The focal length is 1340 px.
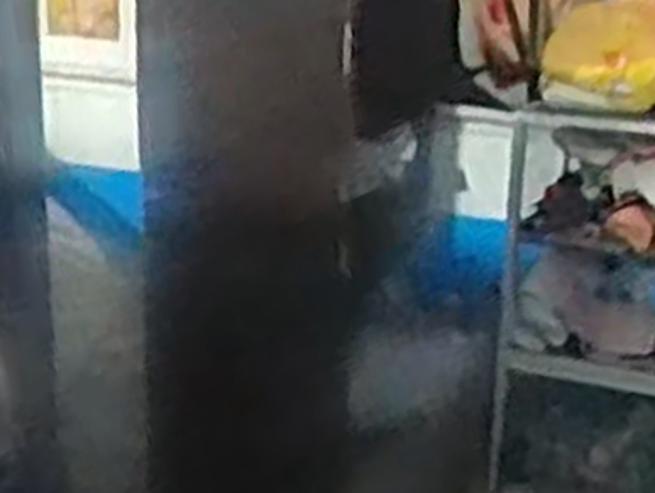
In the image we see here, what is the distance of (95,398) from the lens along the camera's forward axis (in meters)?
1.911

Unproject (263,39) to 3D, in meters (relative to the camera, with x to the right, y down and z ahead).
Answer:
(-0.080, -0.253, 1.678)

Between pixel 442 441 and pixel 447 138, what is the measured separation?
470mm

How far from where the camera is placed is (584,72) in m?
1.620

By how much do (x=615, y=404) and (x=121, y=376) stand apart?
2.269 ft

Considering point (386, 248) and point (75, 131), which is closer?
point (386, 248)

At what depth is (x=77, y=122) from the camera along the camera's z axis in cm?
223.1

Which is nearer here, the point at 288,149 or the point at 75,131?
the point at 288,149

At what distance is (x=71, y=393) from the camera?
1914 mm

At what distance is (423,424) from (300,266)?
0.866ft

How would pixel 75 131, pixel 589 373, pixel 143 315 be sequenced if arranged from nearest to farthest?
pixel 589 373 < pixel 143 315 < pixel 75 131

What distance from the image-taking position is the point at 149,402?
74.23 inches

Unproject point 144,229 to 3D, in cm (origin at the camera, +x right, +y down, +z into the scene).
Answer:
(-24.9, -2.3, 182.6)

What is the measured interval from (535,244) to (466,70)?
0.312 metres

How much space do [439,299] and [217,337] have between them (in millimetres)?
319

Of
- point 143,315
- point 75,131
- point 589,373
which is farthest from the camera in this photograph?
point 75,131

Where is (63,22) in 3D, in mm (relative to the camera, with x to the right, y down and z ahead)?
(-424, -357, 2176)

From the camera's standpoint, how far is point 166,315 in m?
1.854

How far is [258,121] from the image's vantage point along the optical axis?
1.719 meters

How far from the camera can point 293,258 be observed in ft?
5.818

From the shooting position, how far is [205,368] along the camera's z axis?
1855mm

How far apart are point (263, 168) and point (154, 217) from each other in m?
0.177
